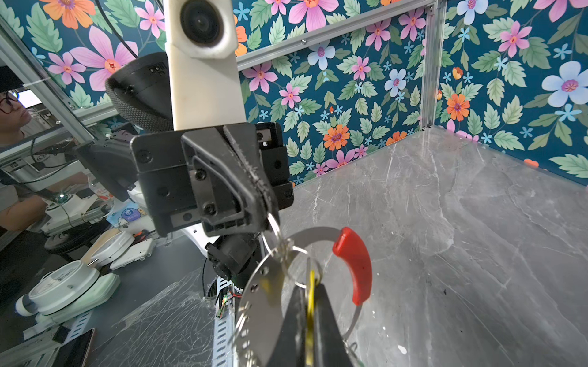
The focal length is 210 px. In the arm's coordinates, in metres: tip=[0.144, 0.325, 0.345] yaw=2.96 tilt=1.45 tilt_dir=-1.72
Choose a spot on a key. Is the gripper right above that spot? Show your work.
Key: at (310, 295)
Where the gripper would land: below the image
Error right in the image ≈ 0.005 m
Error up in the image ≈ -0.008 m (measured in the arm's xy plane; from this camera angle, the point appears above the landing spot)
Image right, in the arm's axes = (cos(yaw), sin(yaw)) = (cos(2.96), sin(2.96)) = (-0.984, 0.181)
Image up, in the arm's axes = (-sin(yaw), cos(yaw)) = (-0.181, -0.984)
Move = error right × image right + error up × image up = 0.005 × (-0.984, 0.181) + (-0.008) × (-0.181, -0.984) = (-0.003, 0.009) m
New position = tip + move = (0.144, 0.325) + (-0.003, 0.009) = (0.141, 0.334) m
Length of the move = √((-0.003)² + 0.009²) = 0.009 m
Lined up (within 0.02 m)? 0.009 < 0.02, so yes
